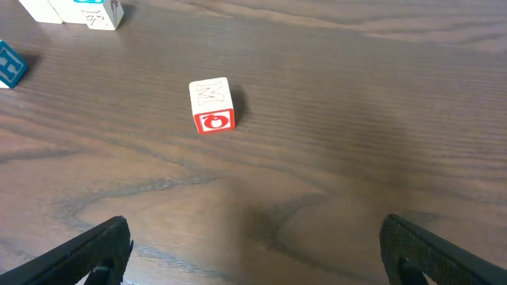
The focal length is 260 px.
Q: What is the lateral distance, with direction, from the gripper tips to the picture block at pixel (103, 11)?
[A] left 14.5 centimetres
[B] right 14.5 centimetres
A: [A] left 14.5 centimetres
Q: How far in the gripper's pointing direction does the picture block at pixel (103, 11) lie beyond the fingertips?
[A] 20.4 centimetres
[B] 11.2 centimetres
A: [A] 20.4 centimetres
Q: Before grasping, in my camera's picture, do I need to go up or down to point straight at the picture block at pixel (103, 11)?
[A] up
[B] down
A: [A] up
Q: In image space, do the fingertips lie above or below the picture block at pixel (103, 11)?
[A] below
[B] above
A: [A] below
